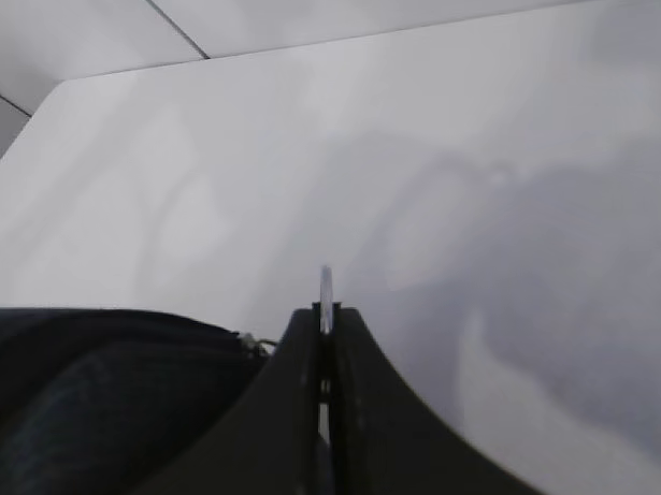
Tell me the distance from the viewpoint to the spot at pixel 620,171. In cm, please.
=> 19.5
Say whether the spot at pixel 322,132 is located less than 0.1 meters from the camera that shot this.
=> nope
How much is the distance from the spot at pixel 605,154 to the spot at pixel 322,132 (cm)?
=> 15.1
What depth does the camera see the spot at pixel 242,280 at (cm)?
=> 27.8
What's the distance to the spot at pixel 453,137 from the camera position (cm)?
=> 24.6
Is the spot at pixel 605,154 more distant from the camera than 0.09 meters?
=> yep
